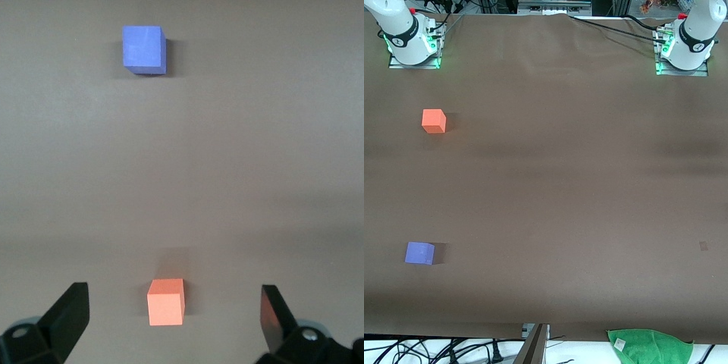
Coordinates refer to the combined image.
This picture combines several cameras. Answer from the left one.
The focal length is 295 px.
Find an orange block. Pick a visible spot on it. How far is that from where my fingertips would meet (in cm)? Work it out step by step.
Where the fingertips would meet: at (177, 290), depth ≈ 16.4 cm
Orange block: at (165, 301), depth ≈ 53.0 cm
Forward = object depth - fingertip depth = 53.0 - 16.4 = 36.6 cm
Right of the fingertips ≈ -4.6 cm
Down from the fingertips ≈ 15.4 cm
Total distance = √(forward² + right² + down²) = √(36.6² + (-4.6)² + 15.4²) = 40.0 cm
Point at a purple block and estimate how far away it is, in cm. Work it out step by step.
Pixel: (142, 50)
Opposite edges: (144, 26), (144, 74)
Apparent span = 74 - 26 = 48 px
Actual span ≈ 7.4 cm
Depth = focal length · actual span / apparent span = 295 · 7.4 / 48 = 45.5 cm
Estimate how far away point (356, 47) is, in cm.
49.8
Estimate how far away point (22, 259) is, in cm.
58.4
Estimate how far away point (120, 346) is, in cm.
61.3
